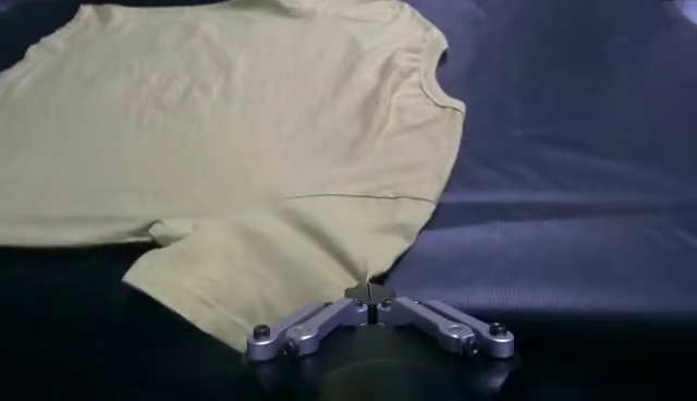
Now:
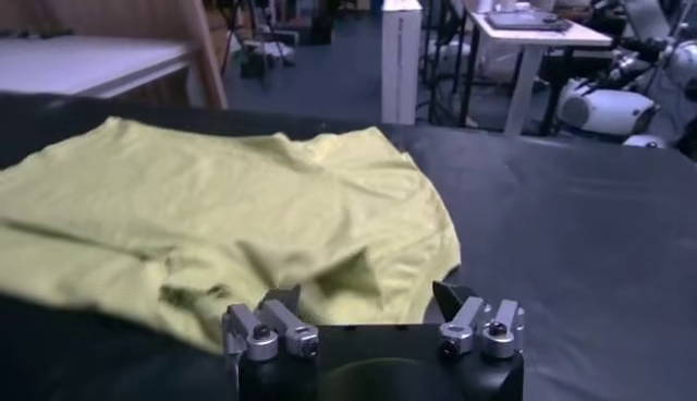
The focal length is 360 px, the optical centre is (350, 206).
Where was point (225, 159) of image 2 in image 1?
[223, 21]
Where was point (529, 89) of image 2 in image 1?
out of view
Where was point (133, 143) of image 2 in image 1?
[123, 23]
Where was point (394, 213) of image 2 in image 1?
[395, 35]
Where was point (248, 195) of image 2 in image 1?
[260, 45]
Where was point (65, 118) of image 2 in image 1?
[33, 13]
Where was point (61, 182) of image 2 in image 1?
[75, 67]
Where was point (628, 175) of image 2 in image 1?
out of view
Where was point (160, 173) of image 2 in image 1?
[167, 43]
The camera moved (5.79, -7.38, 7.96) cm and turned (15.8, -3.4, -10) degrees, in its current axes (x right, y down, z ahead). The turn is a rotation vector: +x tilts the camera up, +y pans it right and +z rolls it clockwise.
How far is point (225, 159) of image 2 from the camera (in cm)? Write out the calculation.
Match in image 1: (223, 21)
Lens distortion: small
With the camera's turn undone = (223, 21) rotated by (-15.8, 3.4, 10) degrees = (280, 120)
Disparity in x = 280 - 225 = 55 px
Pixels from centre = 280 - 350 = -70 px
Depth = (focal length × move right - pixels from centre × move ahead) / disparity = (360 × 5.79 - (-70) × 7.96) / 55 = (2084.4 - (-557.2)) / 55 = 2641.6 / 55 = 48.0 cm
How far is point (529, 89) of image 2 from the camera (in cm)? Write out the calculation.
Match in image 1: out of view, so can't triangulate
Depth ≈ 132.8 cm
